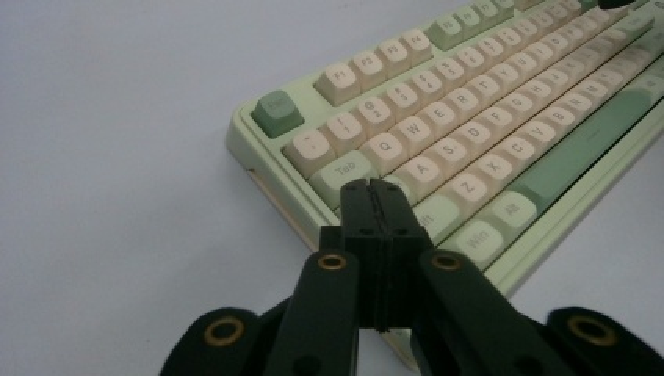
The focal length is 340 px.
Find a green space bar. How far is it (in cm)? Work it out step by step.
Pixel: (555, 173)
Endpoints: (570, 134), (595, 160)
Size in pixels = sqrt((595 - 570)^2 + (160 - 134)^2) = 36 px
Actual size ≈ 1.7 cm
Depth = focal length * actual size / size in pixels = 340 * 1.7 / 36 = 16.1 cm
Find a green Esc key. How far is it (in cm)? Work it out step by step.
Pixel: (277, 116)
Endpoints: (266, 96), (286, 132)
Size in pixels = sqrt((286 - 266)^2 + (132 - 96)^2) = 41 px
Actual size ≈ 1.9 cm
Depth = focal length * actual size / size in pixels = 340 * 1.9 / 41 = 15.8 cm
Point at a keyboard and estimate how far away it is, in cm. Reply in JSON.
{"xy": [494, 110], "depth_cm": 17.5}
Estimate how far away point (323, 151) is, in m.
0.149
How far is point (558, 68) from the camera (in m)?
0.200
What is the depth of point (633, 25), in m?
0.232
